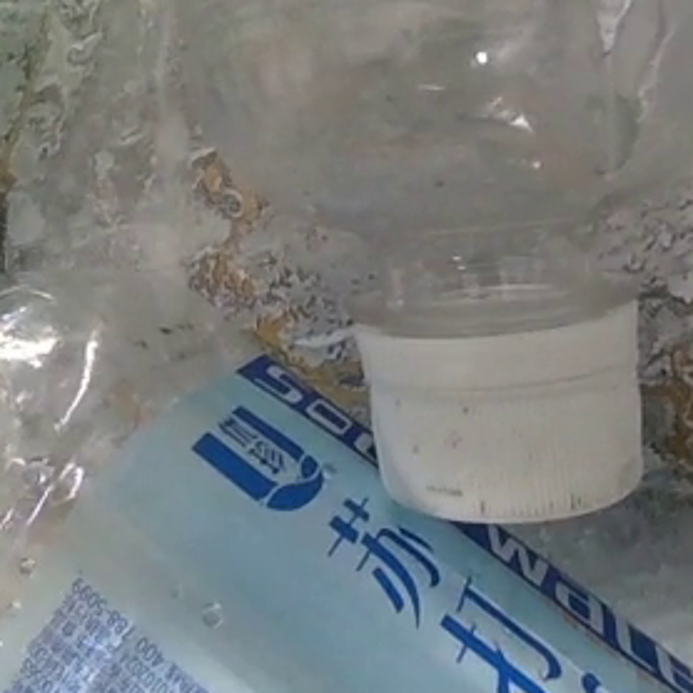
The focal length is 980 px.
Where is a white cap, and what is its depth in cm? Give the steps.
Location: (502, 430)
Edges: (375, 430), (638, 406)
Size in the image = √((638 − 375)² + (430 − 406)²) = 264 px
Real size ≈ 2.8 cm
Distance from the camera = focal length × real size ÷ size in the image = 980 × 2.8 ÷ 264 = 10.4 cm
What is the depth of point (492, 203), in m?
0.098
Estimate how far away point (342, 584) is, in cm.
9.8
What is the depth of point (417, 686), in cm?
9.3
